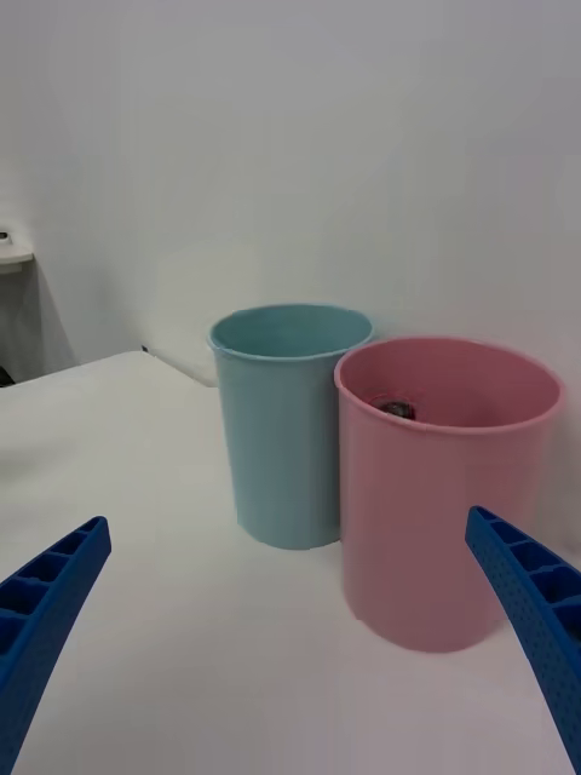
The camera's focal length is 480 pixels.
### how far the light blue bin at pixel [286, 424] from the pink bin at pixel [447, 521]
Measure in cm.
approx. 16.2 cm

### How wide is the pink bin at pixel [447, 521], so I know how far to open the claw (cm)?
approx. 14.3 cm

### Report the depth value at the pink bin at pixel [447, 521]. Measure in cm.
approx. 32.6 cm

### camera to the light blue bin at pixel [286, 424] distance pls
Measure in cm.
approx. 42.9 cm

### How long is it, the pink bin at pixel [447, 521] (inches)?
approx. 10.4 in

